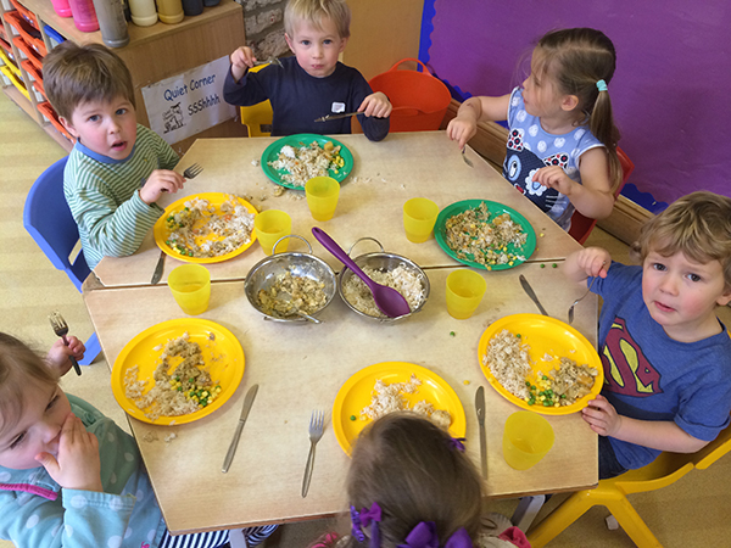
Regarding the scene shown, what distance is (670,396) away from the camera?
1299 millimetres

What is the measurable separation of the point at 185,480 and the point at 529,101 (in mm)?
1681

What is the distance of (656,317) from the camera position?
1.26 metres

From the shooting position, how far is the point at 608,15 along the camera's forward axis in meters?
2.48

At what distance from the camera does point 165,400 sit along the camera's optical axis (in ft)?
3.63

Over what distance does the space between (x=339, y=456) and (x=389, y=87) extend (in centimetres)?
231

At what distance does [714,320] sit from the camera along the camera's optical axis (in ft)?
4.12

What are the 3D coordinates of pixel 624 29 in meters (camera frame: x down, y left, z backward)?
(-1.21, -1.28, -2.45)

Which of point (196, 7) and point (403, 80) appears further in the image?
point (403, 80)

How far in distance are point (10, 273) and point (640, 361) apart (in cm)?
280

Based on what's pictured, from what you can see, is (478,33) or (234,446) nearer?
(234,446)

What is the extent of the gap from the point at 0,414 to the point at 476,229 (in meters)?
1.29

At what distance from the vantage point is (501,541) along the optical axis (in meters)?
1.01

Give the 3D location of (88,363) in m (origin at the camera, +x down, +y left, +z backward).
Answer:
(0.38, 1.19, -2.12)

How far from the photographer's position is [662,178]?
267cm

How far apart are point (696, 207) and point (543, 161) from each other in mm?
804

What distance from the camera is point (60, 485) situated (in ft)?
3.32

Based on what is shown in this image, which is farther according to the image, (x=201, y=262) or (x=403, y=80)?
(x=403, y=80)

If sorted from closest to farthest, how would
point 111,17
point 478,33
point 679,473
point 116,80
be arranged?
point 679,473
point 116,80
point 111,17
point 478,33

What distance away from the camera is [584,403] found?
117 cm

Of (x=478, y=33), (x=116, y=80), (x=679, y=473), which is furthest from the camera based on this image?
(x=478, y=33)

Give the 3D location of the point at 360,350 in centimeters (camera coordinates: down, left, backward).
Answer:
(19, 1, -125)

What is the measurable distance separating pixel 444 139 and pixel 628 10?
4.30 feet
